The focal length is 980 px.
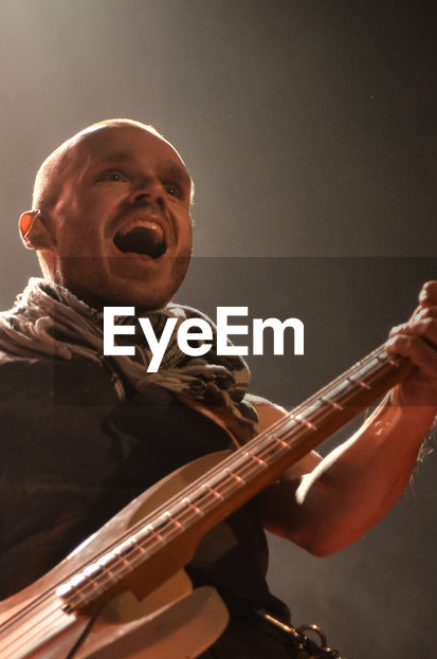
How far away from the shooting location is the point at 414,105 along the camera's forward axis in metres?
3.89

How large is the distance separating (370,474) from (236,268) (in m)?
1.97

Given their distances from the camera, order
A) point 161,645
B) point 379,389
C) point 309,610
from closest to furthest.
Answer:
point 161,645 < point 379,389 < point 309,610

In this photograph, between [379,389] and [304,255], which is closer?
[379,389]

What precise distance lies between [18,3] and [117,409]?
2.48 meters

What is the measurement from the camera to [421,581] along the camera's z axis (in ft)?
11.5

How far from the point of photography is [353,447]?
2.01m

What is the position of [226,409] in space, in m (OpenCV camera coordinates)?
(0.02, 0.17, 2.09)

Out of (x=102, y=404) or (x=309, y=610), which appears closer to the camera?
(x=102, y=404)

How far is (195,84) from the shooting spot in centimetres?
397

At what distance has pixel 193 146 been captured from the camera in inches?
157

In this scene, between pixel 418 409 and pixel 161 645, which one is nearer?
pixel 161 645

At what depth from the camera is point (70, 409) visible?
75.2 inches

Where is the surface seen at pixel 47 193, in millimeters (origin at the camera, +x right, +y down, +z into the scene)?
(-432, -344, 2461)

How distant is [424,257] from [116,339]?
6.45 feet

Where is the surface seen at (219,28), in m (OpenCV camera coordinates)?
(0.00, -1.21, 3.93)

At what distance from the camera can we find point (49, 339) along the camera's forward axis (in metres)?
2.02

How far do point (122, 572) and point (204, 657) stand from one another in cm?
21

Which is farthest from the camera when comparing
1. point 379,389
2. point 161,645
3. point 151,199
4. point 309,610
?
point 309,610

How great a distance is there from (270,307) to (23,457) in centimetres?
204

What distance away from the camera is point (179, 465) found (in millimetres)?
1920

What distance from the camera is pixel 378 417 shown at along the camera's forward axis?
2007mm

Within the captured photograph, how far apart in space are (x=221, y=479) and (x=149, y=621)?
0.34 m
